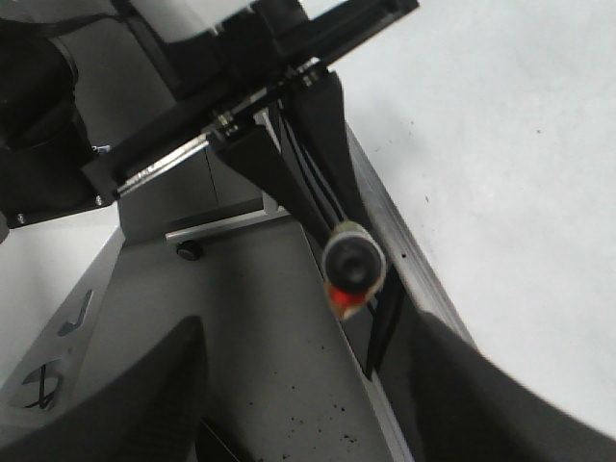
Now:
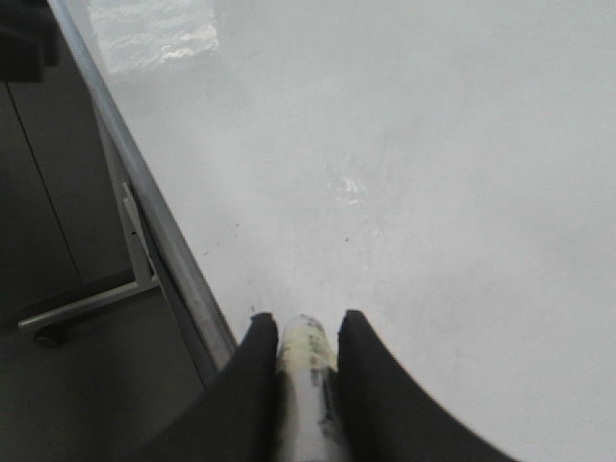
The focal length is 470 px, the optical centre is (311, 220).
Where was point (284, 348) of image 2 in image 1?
on the gripper
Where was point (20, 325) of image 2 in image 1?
[167, 237]
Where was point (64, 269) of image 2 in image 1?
[206, 191]
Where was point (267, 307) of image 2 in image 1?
[442, 197]
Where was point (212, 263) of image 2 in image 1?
[384, 158]
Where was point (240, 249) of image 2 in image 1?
[414, 145]
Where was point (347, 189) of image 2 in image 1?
[544, 80]
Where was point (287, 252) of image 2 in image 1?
[467, 146]
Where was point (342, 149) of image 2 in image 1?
[540, 40]
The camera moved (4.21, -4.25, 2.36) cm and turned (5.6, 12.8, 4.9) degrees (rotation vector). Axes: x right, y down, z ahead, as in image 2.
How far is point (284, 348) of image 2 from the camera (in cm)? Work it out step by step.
In image 1: it moves with the camera, so can't triangulate
Depth by eye ≈ 10.0 cm
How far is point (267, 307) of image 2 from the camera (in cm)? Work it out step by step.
In image 1: (442, 197)
Lens distortion: small
With the camera's turn undone = (442, 197) rotated by (-5.6, -12.8, -4.9) degrees = (333, 237)
Disparity in y = 237 - 307 = -70 px
Pixels from centre = 237 - 220 = 17 px
Depth = (focal length · move down - pixels from centre · move ahead) / disparity = (470 · (-4.25) - 17 · 2.36) / (-70) = (-1997.5 - 40.12) / (-70) = -2037.62 / (-70) = 29.1 cm
